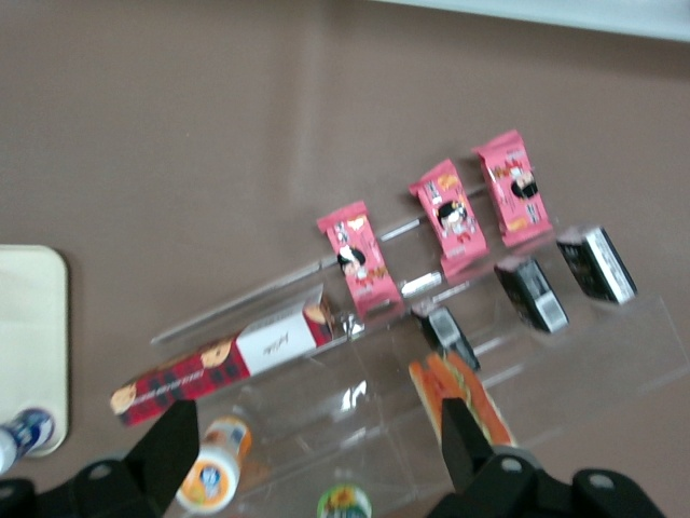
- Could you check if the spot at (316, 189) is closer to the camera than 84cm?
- yes
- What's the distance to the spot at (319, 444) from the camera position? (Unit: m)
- Close to 0.540m.
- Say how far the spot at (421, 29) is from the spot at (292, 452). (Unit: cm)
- Roughly 57.1cm.
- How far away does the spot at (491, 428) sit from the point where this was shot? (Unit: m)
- The depth is 0.299m.
